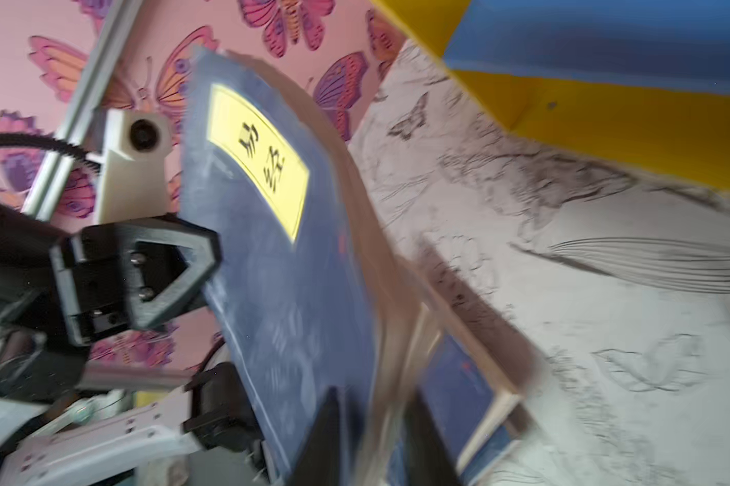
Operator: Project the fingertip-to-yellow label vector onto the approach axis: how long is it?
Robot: ~96 mm
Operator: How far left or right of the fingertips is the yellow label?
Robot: left: 56 mm
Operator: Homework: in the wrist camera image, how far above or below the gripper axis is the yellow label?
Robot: up: 44 mm
